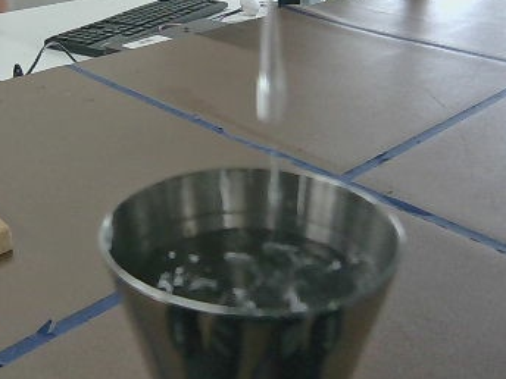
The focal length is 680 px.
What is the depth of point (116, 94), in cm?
72.6
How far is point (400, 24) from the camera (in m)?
1.005
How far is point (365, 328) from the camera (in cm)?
12.3
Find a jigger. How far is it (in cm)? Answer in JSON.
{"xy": [239, 370], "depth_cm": 11.6}
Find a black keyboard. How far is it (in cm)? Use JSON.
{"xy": [102, 37], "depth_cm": 124.5}
